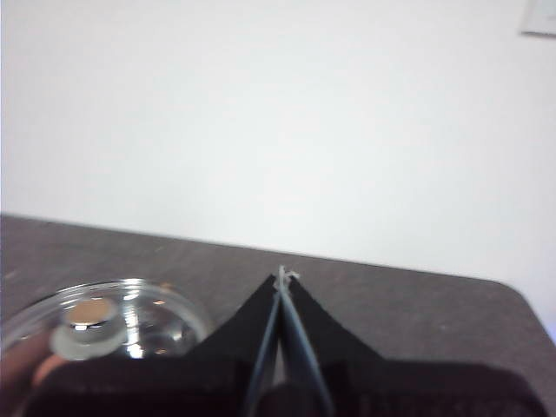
[INFO] 3D distance between the spot at (287, 295) and the lid at (101, 321): 31.8 cm
[INFO] direct distance the spot at (315, 68)–the spot at (74, 96): 46.0 cm
[INFO] closer to camera (the lid at (101, 321) vs the spot at (74, 96)): The lid at (101, 321)
[INFO] closest to lens, the spot at (363, 268) or the spot at (315, 68): The spot at (315, 68)
[INFO] the spot at (100, 34) z-depth: 69.0 cm
